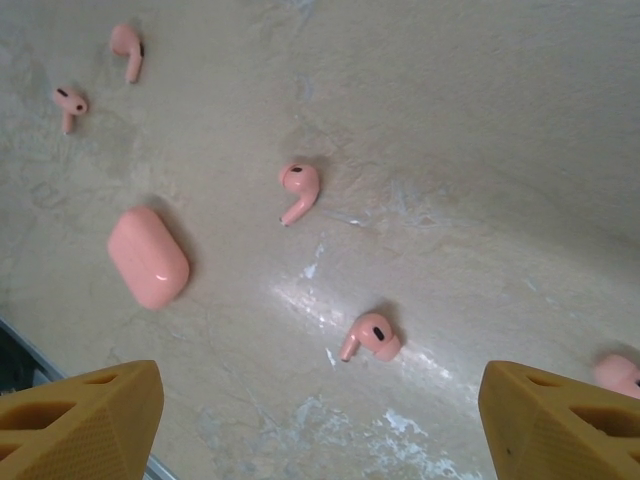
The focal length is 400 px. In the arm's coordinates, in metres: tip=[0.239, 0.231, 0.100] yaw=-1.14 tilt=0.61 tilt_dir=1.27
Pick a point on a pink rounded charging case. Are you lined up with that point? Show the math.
Pink rounded charging case: pixel (150, 260)
Spot straight below the gripper: (416, 301)
Error right in the image ≈ -0.149 m
Error up in the image ≈ 0.012 m
Image right, in the arm's axes = (cos(yaw), sin(yaw)) = (cos(-1.14), sin(-1.14)) = (0.418, -0.909)
Image up, in the arm's axes = (-sin(yaw), cos(yaw)) = (0.909, 0.418)
Move = error right × image right + error up × image up = -0.149 × (0.418, -0.909) + 0.012 × (0.909, 0.418) = (-0.051, 0.140) m
New position = tip + move = (0.239, 0.231) + (-0.051, 0.140) = (0.188, 0.371) m
Length of the move = √((-0.051)² + 0.140²) = 0.149 m
Lined up (within 0.02 m)? 0.149 ≥ 0.02, so no
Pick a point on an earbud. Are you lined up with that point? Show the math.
Earbud: pixel (298, 177)
Spot straight below the gripper: (416, 301)
Error right in the image ≈ -0.051 m
Error up in the image ≈ 0.055 m
Image right, in the arm's axes = (cos(yaw), sin(yaw)) = (cos(-1.14), sin(-1.14)) = (0.418, -0.909)
Image up, in the arm's axes = (-sin(yaw), cos(yaw)) = (0.909, 0.418)
Move = error right × image right + error up × image up = -0.051 × (0.418, -0.909) + 0.055 × (0.909, 0.418) = (0.029, 0.069) m
New position = tip + move = (0.239, 0.231) + (0.029, 0.069) = (0.268, 0.300) m
Length of the move = √(0.029² + 0.069²) = 0.075 m
Lined up (within 0.02 m)? 0.075 ≥ 0.02, so no
